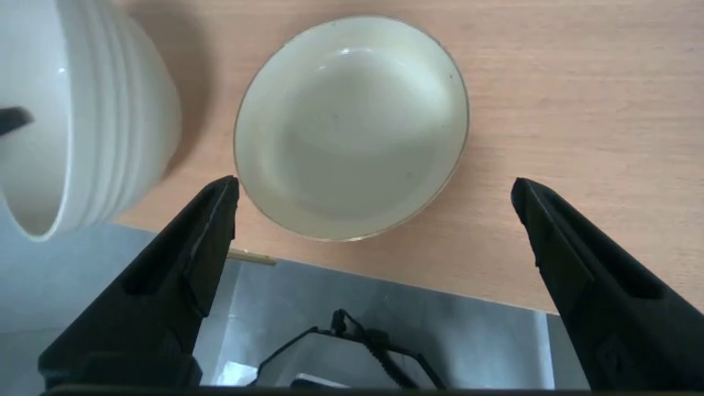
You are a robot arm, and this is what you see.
How far is point (565,163) from me, looking through this camera? about 20.1cm
Looking at this photo, what's the depth of the small bowl at (352,125)? about 24.4cm
Where along the depth axis is point (574,17), counting from the camera? about 22.7cm
Find the depth of point (387,199). about 22.1cm
Depth reading at point (546,147)? about 20.7cm
Compute the norm of the vector from the small bowl at (352,125) to point (574,17). about 15.8cm
I'm wondering how far point (387,199) is from point (546,147). about 9.6cm
Is point (648,17) at less than 14cm from the camera? True or false? false
